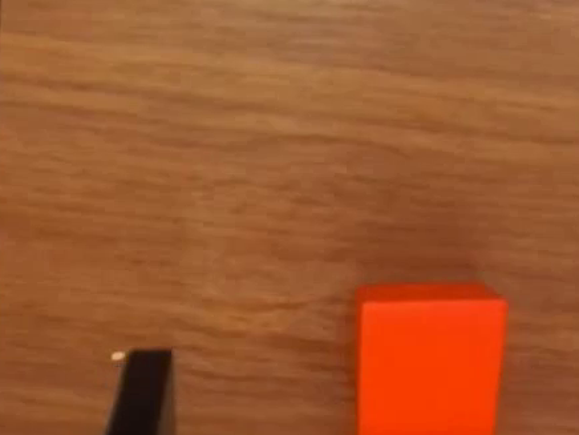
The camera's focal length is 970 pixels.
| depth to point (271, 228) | 23.5 cm |
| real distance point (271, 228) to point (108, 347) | 5.0 cm |
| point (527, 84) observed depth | 23.3 cm |
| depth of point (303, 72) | 23.3 cm |
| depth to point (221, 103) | 23.4 cm |
